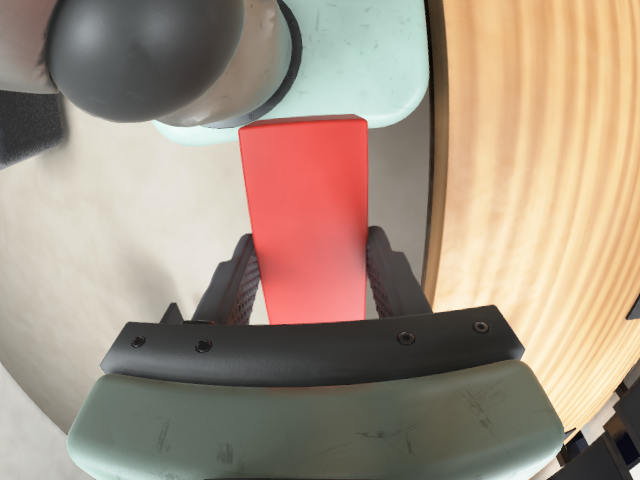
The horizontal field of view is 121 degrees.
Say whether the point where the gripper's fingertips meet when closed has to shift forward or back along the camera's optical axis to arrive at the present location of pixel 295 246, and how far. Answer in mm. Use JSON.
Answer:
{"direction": "back", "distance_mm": 21}

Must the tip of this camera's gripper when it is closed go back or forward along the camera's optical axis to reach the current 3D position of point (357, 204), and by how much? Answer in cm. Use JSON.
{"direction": "back", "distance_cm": 3.0}

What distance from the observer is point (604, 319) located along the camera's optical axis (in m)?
0.51

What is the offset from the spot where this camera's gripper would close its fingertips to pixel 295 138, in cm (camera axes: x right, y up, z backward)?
(-0.6, 4.5, 4.4)

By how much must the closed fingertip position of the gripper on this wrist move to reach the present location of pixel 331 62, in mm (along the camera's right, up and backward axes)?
(16, 183, -106)

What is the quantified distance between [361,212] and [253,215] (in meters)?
0.05

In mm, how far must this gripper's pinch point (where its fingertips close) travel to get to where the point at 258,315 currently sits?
1328

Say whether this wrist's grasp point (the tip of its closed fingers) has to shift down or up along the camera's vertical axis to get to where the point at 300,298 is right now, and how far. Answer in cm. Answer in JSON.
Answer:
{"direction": "down", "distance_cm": 2.8}

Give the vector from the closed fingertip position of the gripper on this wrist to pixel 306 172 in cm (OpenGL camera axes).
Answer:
(-0.2, 3.2, 3.7)

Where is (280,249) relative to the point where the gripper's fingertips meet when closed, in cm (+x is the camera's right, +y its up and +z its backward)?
(-1.5, -0.1, 2.0)

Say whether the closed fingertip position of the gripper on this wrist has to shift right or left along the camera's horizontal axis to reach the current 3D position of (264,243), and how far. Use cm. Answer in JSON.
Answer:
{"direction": "left", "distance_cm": 2.2}

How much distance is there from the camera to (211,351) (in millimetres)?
68

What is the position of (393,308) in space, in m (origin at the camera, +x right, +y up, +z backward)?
(0.025, -0.023, -0.099)

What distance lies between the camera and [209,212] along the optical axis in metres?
1.16

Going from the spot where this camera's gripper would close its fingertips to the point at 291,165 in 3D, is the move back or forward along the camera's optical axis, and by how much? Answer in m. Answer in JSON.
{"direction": "back", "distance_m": 0.038}

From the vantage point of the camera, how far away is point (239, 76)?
0.675 ft

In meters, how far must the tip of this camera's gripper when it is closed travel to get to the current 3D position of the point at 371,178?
0.99

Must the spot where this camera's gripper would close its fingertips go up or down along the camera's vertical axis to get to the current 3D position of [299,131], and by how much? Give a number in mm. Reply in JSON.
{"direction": "up", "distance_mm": 48}

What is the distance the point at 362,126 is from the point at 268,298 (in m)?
0.10

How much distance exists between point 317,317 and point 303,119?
0.10 m
